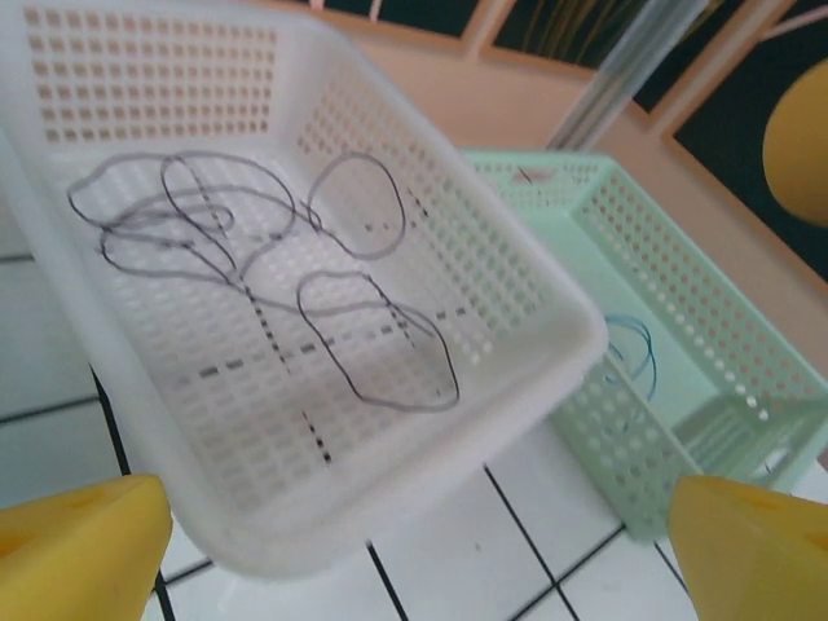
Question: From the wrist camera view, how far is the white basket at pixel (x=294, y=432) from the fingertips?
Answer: 21.5 cm

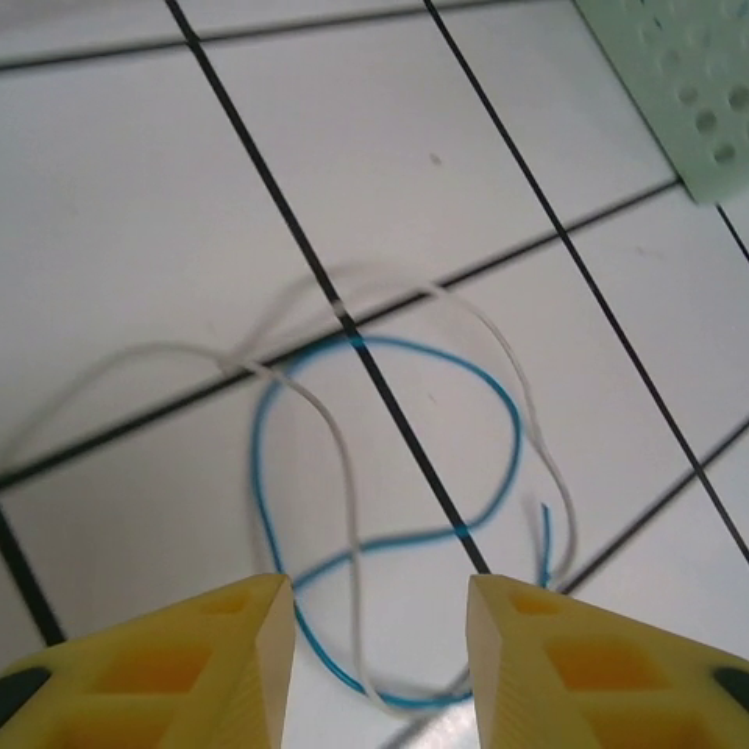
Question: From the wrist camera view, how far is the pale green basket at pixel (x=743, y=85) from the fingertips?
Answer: 24.4 cm

